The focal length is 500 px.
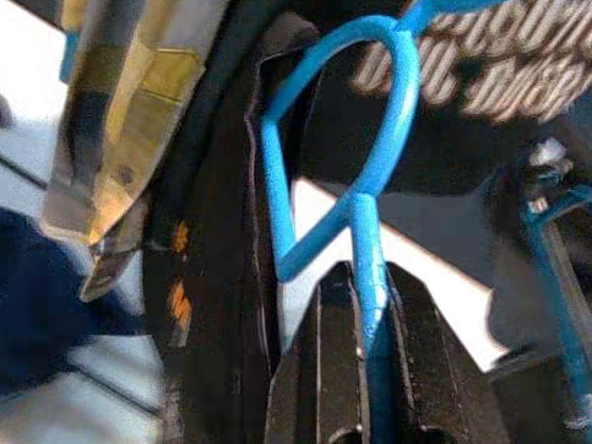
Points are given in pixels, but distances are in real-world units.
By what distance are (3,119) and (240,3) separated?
2.918ft

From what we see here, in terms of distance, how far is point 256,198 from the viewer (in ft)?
0.463

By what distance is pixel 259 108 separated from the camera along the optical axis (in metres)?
0.176

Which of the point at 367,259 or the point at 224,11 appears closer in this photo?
the point at 367,259

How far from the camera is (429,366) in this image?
72 mm

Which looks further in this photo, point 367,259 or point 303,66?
point 303,66

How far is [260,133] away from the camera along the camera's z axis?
0.514 ft

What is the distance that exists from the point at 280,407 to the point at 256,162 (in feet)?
0.288

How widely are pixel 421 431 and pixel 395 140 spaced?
0.062 m

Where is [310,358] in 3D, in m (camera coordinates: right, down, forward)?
(0.002, 0.021, 0.075)

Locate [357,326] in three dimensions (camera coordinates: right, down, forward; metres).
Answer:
(0.010, 0.017, 0.080)

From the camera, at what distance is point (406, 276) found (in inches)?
3.63

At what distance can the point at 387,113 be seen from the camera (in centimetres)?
11.0

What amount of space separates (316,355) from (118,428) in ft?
2.926

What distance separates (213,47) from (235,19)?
16 millimetres

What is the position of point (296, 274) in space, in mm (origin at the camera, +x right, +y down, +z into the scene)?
(0, 12, 120)

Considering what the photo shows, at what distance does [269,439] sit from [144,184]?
207 mm

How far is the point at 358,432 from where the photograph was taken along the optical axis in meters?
0.065

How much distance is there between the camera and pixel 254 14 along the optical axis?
6.96 inches

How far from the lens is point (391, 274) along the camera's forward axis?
0.092 metres
